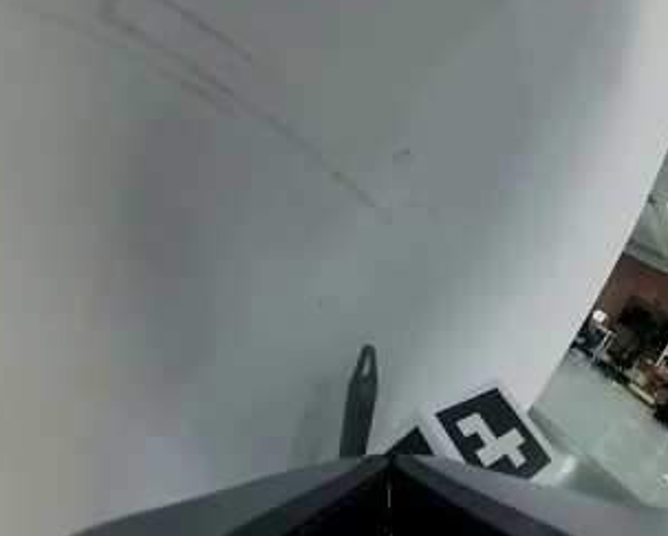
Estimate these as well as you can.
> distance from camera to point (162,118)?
13.2 cm.
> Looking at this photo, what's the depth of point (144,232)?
14.7 cm.
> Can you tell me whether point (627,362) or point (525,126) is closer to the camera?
Point (525,126).
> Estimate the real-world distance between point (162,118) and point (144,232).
5.0 cm.
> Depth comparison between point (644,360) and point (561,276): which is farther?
Point (644,360).
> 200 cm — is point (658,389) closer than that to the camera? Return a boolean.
False
